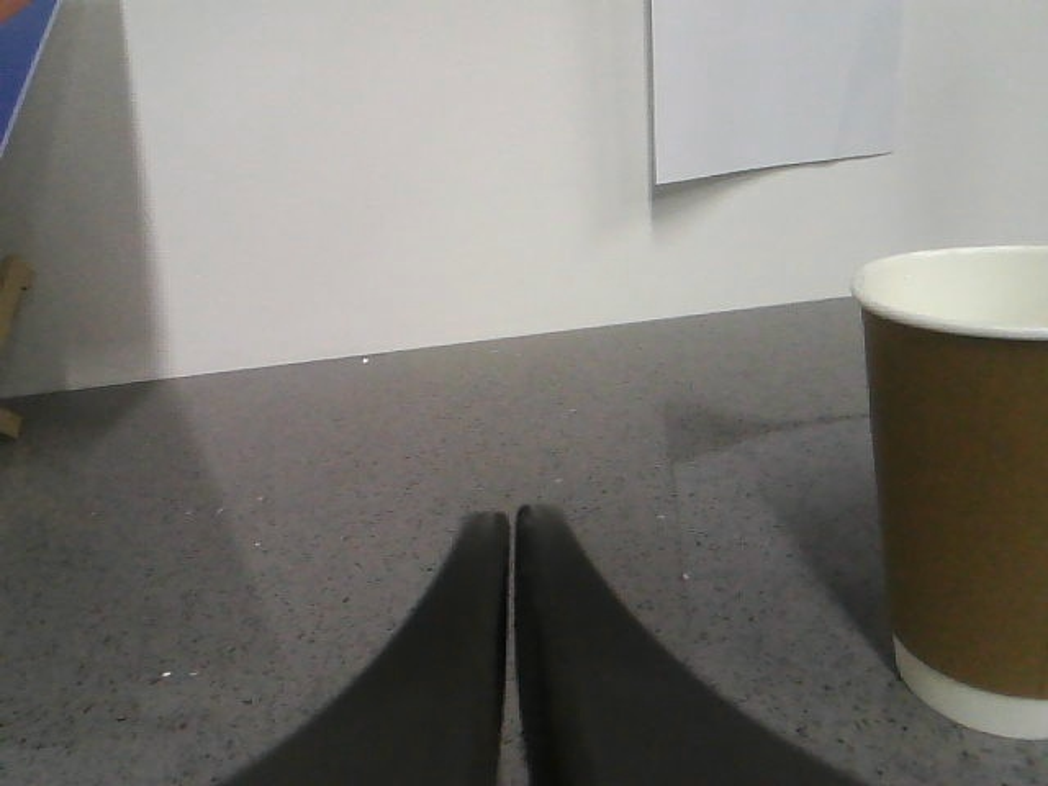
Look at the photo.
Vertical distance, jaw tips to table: 0.123 m
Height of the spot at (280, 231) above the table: 0.100 m
